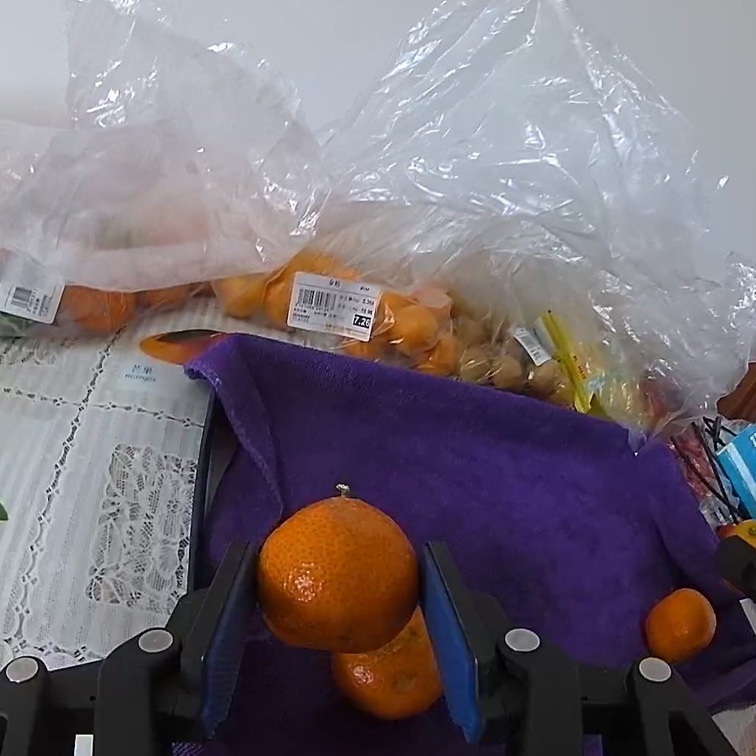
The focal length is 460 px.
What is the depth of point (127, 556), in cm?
16.1
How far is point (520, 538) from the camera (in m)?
0.231
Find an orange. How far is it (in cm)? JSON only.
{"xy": [338, 583], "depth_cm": 10.2}
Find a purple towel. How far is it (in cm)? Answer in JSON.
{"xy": [571, 529], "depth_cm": 25.0}
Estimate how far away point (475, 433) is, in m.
0.273
